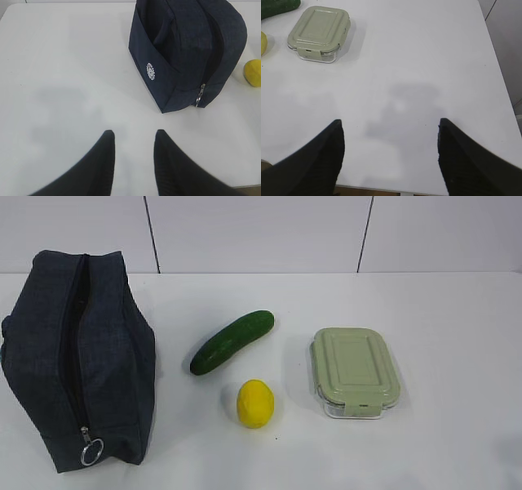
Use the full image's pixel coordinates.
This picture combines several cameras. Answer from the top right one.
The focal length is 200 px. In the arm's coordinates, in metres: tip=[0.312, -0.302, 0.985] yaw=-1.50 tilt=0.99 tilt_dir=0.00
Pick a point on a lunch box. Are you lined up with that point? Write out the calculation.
Lunch box: at (320, 32)
Spot straight below the gripper: (373, 185)
Offset right in the image ≈ -0.117 m
Offset up in the image ≈ 0.278 m
Image right, in the arm's axes = (cos(yaw), sin(yaw)) = (cos(-1.50), sin(-1.50)) = (0.071, -0.997)
Image up, in the arm's axes = (-sin(yaw), cos(yaw)) = (0.997, 0.071)
Move = offset right · image right + offset up · image up = -0.117 · (0.071, -0.997) + 0.278 · (0.997, 0.071) = (0.269, 0.136) m
New position = tip + move = (0.312, -0.302) + (0.269, 0.136) = (0.581, -0.166) m
Distance to move = √(0.269² + 0.136²) = 0.301 m
Lined up (within 0.02 m)? 0.301 ≥ 0.02, so no
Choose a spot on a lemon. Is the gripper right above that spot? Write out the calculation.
Lemon: at (263, 42)
Spot straight below the gripper: (373, 185)
Offset right in the image ≈ -0.236 m
Offset up in the image ≈ 0.269 m
Image right, in the arm's axes = (cos(yaw), sin(yaw)) = (cos(-1.50), sin(-1.50)) = (0.071, -0.997)
Image up, in the arm's axes = (-sin(yaw), cos(yaw)) = (0.997, 0.071)
Move = offset right · image right + offset up · image up = -0.236 · (0.071, -0.997) + 0.269 · (0.997, 0.071) = (0.251, 0.254) m
New position = tip + move = (0.312, -0.302) + (0.251, 0.254) = (0.563, -0.048) m
Distance to move = √(0.251² + 0.254²) = 0.357 m
Lined up (within 0.02 m)? 0.357 ≥ 0.02, so no
